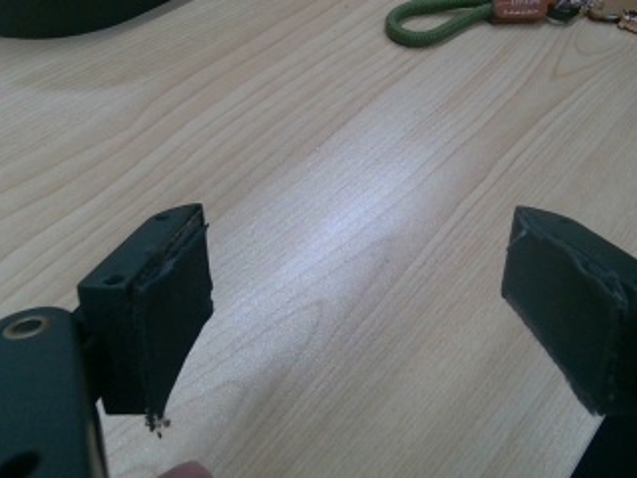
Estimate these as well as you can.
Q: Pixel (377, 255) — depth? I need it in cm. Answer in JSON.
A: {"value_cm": 17.5}
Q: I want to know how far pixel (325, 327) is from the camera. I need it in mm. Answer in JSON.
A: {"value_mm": 160}
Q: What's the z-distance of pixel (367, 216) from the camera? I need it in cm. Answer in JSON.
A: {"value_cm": 18.3}
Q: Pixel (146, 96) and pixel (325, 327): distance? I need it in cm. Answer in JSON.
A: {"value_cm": 14.1}
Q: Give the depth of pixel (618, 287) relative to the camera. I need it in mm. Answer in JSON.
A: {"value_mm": 71}
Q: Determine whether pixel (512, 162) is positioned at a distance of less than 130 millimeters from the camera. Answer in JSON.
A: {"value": false}
